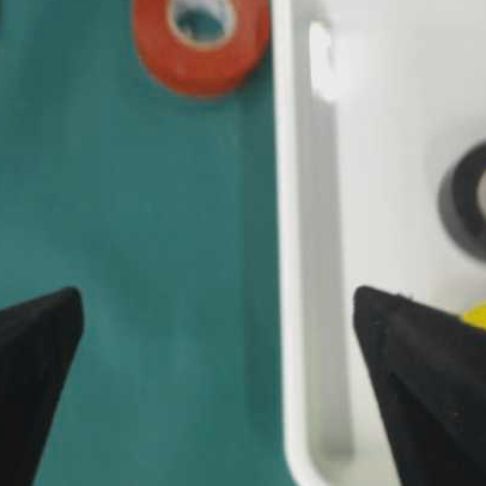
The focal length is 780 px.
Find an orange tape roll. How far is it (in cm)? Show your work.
Pixel: (195, 66)
Edge pixels: (134, 39), (268, 39)
Apparent size = 268 - 134 = 134 px
True size ≈ 6.9 cm
Distance = focal length · true size / apparent size = 780 · 6.9 / 134 = 40.2 cm
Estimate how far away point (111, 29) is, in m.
0.411
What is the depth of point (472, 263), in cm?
40.8
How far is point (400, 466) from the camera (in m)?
0.131
